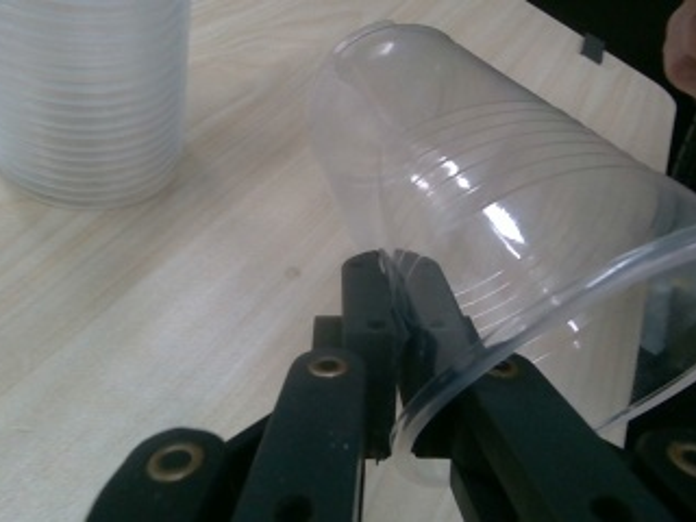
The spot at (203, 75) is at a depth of 239 mm.
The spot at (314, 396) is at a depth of 66 mm.
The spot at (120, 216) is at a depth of 179 mm.
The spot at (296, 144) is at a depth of 232 mm.
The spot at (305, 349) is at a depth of 174 mm.
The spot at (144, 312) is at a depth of 162 mm.
